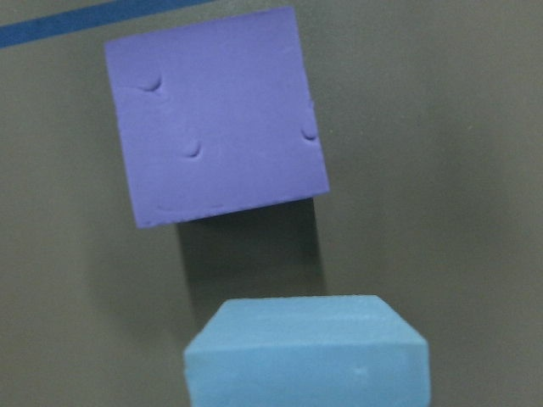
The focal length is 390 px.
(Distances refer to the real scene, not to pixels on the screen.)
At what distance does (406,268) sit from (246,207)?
0.314 feet

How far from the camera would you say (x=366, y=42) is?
0.592 feet

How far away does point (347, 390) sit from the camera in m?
0.09

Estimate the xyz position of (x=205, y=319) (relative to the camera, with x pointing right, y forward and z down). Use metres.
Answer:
(-0.030, 0.181, 0.054)

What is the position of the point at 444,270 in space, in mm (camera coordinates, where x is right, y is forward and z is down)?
(79, 179, 32)

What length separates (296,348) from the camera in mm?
95

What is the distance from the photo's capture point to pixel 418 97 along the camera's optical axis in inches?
7.08

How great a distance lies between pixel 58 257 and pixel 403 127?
171mm

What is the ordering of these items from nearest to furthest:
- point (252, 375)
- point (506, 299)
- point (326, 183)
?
point (252, 375), point (326, 183), point (506, 299)

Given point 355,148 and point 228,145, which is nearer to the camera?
point 228,145

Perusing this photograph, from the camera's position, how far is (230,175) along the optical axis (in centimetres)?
12.1

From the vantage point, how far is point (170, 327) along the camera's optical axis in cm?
18.1

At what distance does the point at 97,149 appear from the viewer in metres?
0.18

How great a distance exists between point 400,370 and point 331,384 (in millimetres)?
17

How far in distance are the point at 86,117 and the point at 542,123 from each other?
0.692 ft

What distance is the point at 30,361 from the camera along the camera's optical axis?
7.17 inches

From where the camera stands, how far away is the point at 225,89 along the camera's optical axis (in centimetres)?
12.1

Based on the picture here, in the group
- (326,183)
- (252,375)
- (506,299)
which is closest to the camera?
(252,375)

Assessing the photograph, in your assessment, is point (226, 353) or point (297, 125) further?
point (297, 125)

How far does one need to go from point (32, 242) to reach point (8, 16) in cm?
10.8

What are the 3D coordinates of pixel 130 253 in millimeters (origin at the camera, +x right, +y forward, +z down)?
(-66, 182, 24)

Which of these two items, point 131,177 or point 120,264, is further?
point 120,264

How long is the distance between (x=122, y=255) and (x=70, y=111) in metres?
0.07
